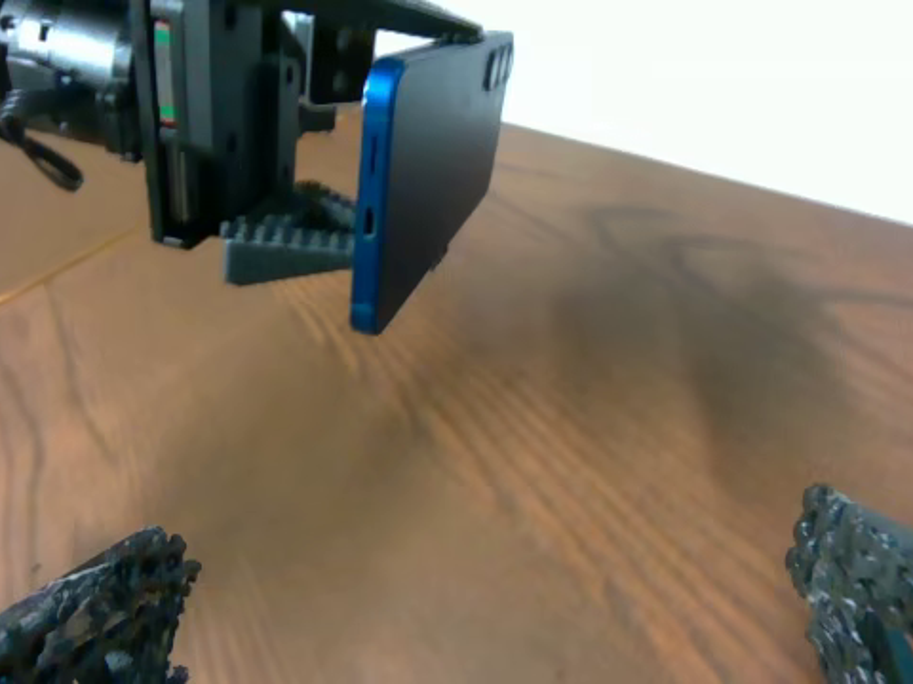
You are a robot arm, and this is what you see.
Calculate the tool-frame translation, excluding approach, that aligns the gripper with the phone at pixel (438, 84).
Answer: left: 1 centimeter, up: 6 centimeters
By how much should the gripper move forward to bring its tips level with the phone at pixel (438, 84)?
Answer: 11 centimeters
